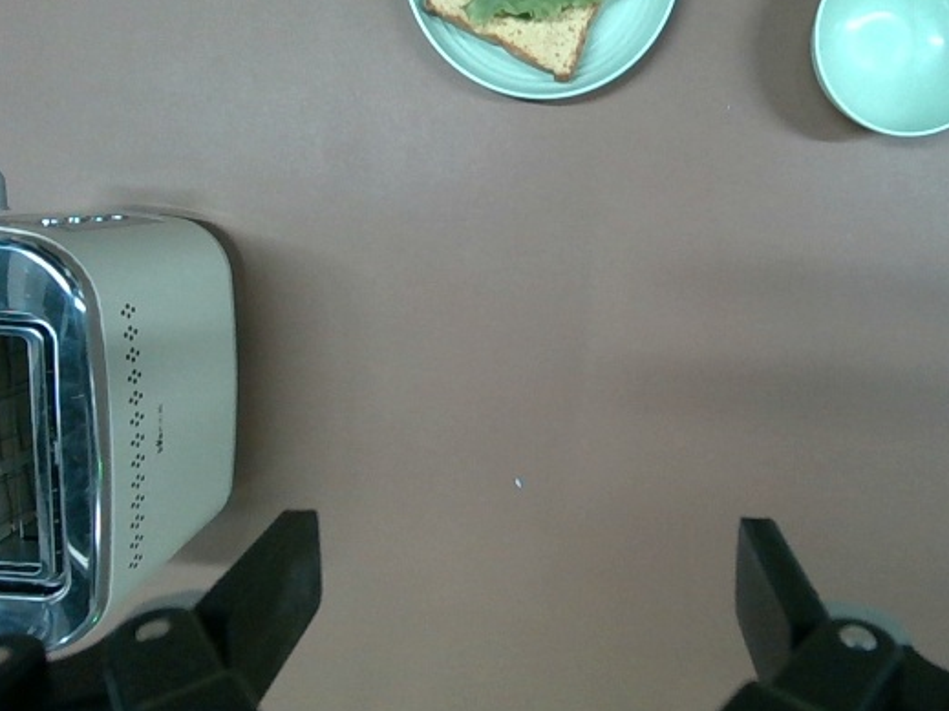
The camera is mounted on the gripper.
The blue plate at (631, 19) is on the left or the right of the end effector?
Right

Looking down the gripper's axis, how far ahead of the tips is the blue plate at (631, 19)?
Approx. 14.8 in

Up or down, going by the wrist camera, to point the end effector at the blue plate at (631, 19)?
Up

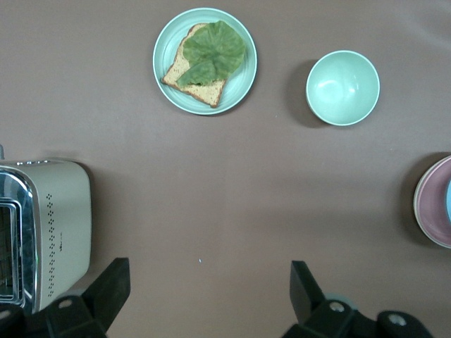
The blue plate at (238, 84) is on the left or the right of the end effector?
Right

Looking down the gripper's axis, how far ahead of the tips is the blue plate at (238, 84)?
Approx. 15.5 in

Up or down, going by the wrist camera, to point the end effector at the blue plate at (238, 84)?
Up

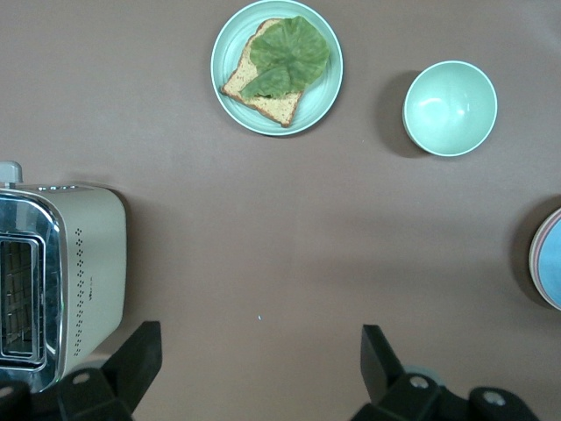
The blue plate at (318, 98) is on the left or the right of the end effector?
Right

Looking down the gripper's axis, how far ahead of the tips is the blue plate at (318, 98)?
Approx. 15.2 in

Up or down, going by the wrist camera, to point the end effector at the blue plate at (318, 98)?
Up

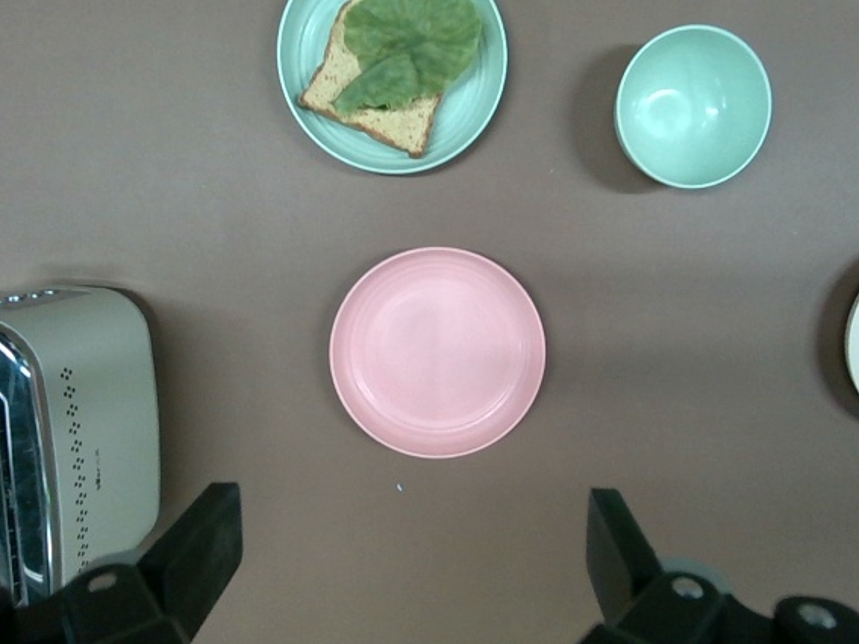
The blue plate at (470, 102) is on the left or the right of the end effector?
Right

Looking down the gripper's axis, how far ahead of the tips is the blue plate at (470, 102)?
Approx. 15.1 in

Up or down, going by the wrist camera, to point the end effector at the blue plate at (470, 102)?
Up

